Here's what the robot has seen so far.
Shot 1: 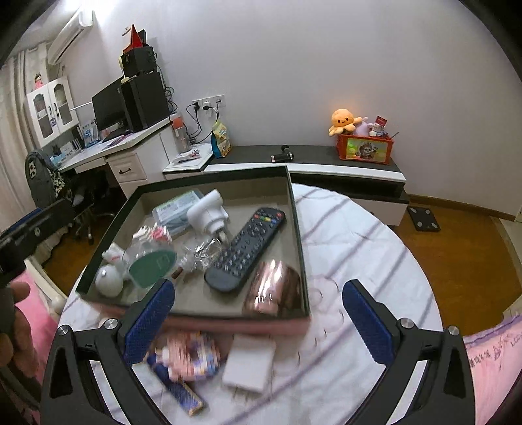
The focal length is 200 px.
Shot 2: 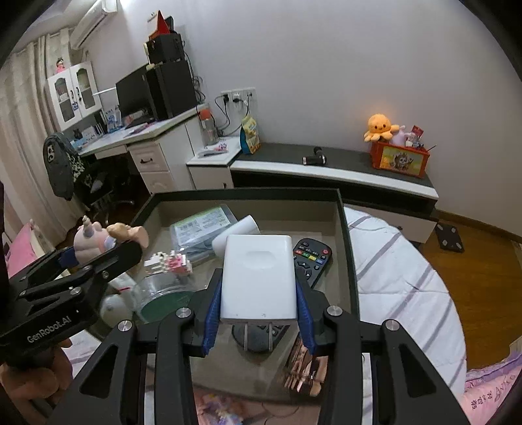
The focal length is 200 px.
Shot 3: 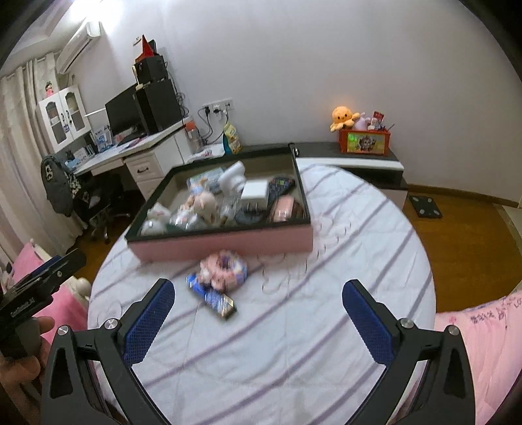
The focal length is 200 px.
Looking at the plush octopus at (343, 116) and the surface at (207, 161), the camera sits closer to the surface at (207, 161).
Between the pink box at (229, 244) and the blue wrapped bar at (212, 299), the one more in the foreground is the blue wrapped bar.
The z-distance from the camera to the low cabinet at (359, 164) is 100.2 centimetres.
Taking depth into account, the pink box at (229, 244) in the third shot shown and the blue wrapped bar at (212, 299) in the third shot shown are 7.3 centimetres apart.
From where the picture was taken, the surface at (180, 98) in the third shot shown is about 128.1 centimetres away.
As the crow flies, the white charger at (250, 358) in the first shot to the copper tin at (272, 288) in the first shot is 6.9 centimetres.
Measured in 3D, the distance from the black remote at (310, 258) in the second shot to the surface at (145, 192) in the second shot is 208.0 centimetres.
